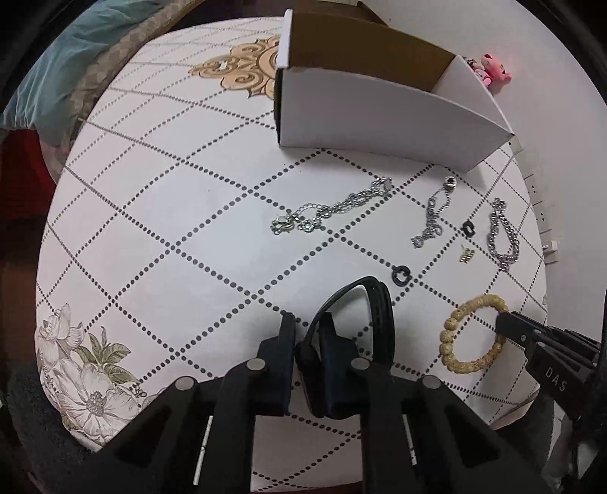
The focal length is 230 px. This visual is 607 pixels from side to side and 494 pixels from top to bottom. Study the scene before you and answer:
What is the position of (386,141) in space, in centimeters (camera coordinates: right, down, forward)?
(6.0, -8.6, 15.0)

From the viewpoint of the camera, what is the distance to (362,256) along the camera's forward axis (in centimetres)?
14.6

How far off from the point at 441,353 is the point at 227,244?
6.49 inches

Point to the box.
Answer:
(364, 114)

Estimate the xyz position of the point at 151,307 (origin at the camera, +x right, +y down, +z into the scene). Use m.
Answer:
(-0.099, 0.032, 0.124)

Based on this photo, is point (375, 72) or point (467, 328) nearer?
point (467, 328)

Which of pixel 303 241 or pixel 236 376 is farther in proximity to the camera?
pixel 303 241

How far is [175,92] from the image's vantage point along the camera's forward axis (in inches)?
6.36

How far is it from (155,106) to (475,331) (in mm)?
353

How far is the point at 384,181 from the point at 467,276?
0.100 meters

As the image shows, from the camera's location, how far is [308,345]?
0.378 ft

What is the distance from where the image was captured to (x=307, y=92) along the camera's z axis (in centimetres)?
10.6

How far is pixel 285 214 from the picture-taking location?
14.6 cm

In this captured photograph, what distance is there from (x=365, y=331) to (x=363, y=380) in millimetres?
67

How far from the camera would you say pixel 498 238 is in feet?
0.544

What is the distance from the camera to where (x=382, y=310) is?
0.122 metres

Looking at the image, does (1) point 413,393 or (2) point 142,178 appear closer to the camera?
(1) point 413,393

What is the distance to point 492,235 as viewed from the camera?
0.164 metres
